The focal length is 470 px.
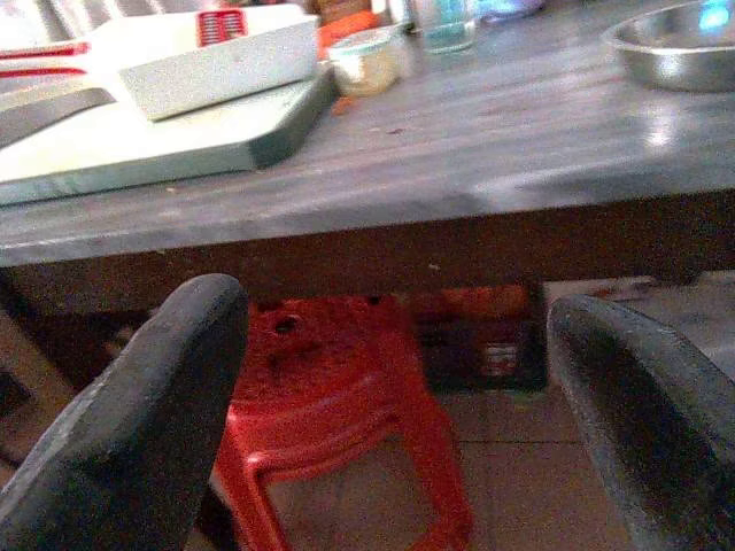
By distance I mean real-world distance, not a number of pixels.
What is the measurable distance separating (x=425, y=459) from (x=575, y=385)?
63.0 cm

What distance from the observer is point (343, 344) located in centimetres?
60.7

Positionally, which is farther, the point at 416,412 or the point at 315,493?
the point at 315,493

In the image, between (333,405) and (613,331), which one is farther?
(333,405)

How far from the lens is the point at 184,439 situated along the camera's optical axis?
69 millimetres

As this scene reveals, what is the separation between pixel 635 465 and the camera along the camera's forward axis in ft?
0.24

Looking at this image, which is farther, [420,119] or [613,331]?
[420,119]

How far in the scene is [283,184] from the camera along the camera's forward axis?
0.30 metres

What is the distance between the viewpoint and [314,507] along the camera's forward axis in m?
0.97

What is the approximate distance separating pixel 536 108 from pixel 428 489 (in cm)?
59.2

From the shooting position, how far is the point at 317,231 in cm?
26.5

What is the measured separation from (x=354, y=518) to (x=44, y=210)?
808 mm

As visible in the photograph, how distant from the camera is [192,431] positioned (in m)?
0.07

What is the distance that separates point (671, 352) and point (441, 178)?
199 mm

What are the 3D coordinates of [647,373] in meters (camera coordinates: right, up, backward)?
(0.042, -0.015, -0.071)

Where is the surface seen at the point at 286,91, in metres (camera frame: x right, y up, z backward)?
(-0.078, 0.168, -0.423)

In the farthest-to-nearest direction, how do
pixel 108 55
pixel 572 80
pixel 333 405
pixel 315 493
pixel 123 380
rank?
pixel 315 493 → pixel 333 405 → pixel 108 55 → pixel 572 80 → pixel 123 380

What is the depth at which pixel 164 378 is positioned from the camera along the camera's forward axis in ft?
0.21

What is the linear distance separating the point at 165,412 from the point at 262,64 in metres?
0.44

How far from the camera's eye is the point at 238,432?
583 millimetres

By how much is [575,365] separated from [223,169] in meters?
0.31

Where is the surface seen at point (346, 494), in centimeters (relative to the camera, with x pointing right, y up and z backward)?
(-5.4, -45.6, -97.6)

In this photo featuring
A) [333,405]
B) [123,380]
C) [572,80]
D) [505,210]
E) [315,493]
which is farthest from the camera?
[315,493]
